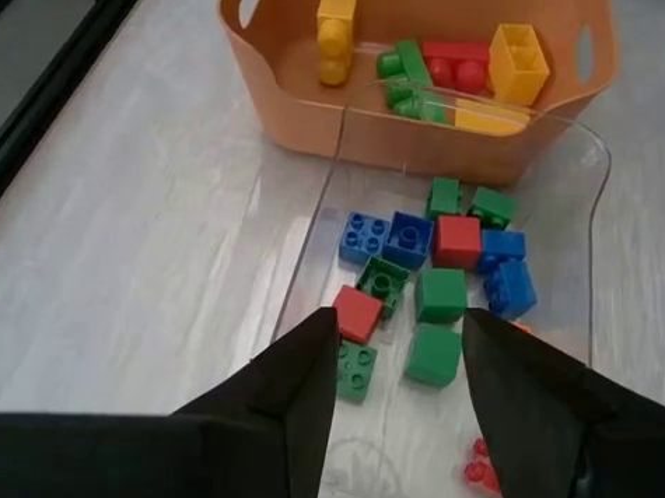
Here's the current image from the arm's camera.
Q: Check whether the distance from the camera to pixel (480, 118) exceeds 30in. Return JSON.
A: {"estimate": false}
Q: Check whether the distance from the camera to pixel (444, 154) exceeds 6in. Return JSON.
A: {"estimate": true}
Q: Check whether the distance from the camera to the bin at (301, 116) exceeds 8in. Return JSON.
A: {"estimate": true}
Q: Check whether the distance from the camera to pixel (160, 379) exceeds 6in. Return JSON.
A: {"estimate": true}
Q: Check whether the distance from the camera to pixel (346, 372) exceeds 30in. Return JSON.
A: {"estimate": false}
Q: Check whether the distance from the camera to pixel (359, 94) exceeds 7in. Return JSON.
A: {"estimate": true}
